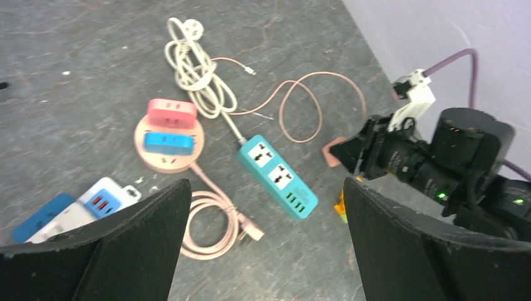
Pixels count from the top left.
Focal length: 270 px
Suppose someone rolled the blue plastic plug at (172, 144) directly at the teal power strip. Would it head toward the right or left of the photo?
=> right
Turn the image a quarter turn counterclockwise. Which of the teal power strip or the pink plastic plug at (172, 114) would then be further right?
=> the teal power strip
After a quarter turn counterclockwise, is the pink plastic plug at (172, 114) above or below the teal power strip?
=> below
